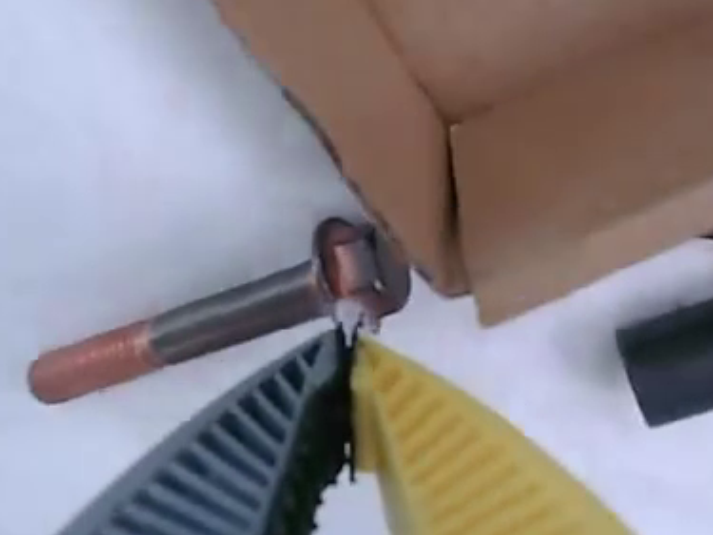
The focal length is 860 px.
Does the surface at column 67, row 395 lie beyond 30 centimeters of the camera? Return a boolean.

false

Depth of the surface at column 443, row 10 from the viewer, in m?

0.130 meters

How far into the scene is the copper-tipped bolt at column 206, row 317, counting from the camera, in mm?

151 millimeters

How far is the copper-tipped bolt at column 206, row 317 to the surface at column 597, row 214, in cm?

7.6 centimeters

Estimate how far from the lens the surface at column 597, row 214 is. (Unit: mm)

101 millimeters

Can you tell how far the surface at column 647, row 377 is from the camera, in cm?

15.2 centimeters

